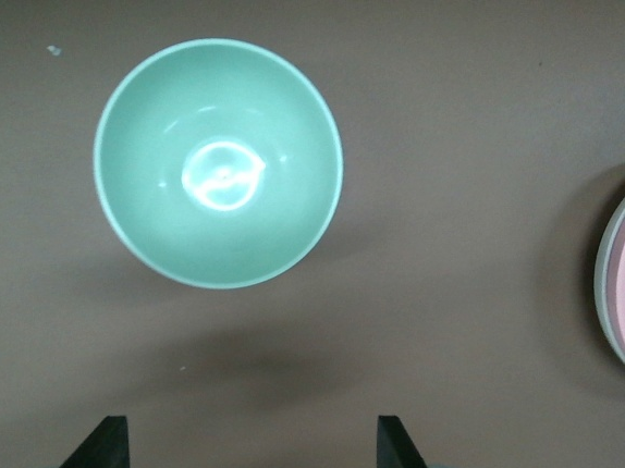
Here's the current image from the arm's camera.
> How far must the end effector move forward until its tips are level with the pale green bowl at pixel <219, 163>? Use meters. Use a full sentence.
The fingertips would draw level with the pale green bowl at pixel <219, 163> after a forward move of 0.119 m.
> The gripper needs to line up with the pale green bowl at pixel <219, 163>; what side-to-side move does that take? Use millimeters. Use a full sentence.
Centering the tool tip on the pale green bowl at pixel <219, 163> calls for a sideways translation of 29 mm left.
